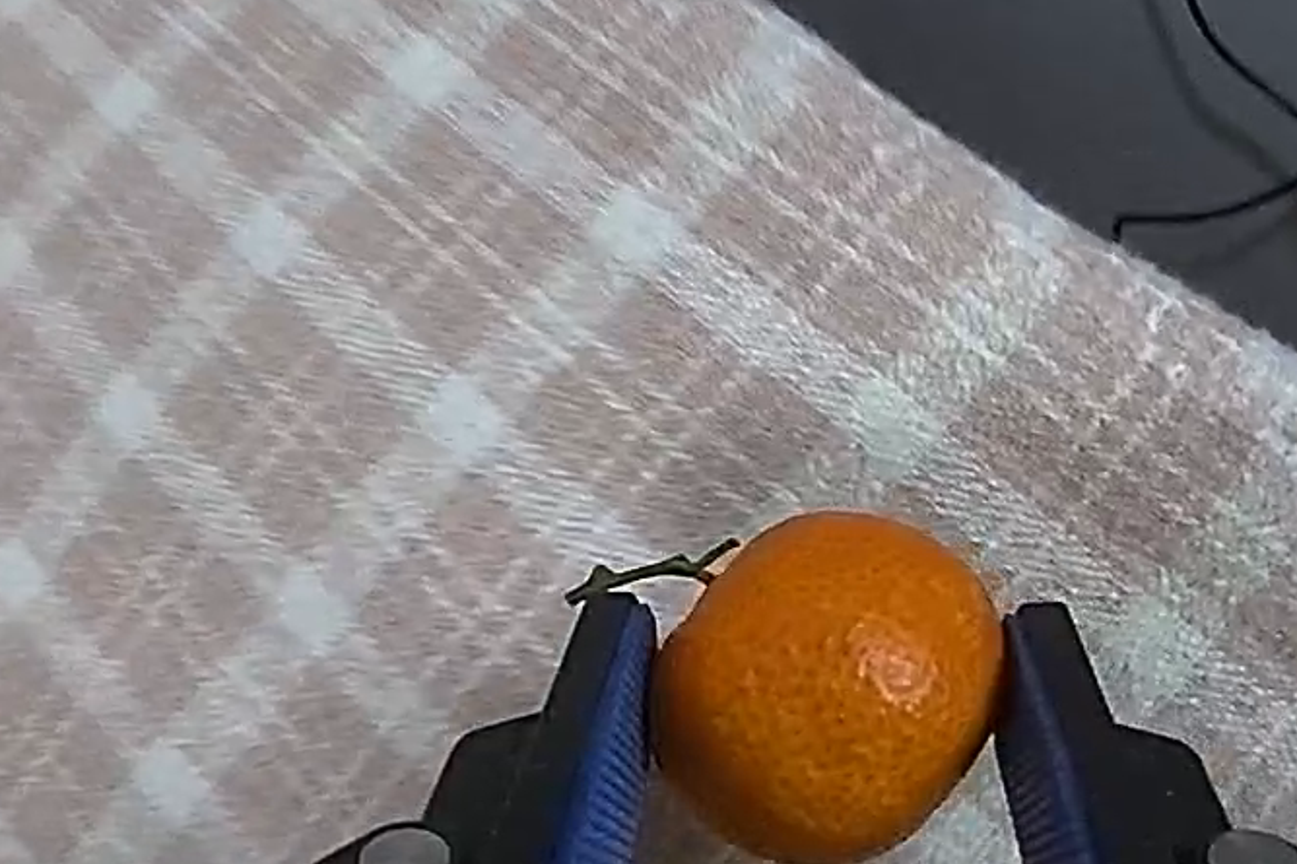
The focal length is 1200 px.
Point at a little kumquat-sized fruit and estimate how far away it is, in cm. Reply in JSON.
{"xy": [828, 686], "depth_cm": 11.3}
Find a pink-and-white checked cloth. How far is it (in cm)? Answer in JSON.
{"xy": [268, 232], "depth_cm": 18.2}
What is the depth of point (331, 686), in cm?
16.2
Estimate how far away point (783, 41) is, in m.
0.186
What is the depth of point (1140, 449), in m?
0.164
